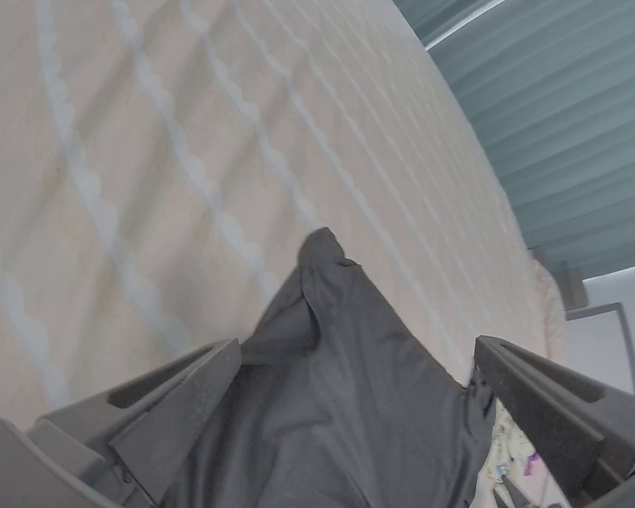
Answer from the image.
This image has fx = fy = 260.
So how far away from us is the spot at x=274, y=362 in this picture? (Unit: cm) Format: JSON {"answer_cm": 18.4}
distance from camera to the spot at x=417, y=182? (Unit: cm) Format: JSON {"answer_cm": 39.7}
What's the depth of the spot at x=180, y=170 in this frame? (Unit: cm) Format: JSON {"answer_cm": 17.2}
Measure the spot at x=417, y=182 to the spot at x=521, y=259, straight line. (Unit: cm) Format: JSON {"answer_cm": 82.3}
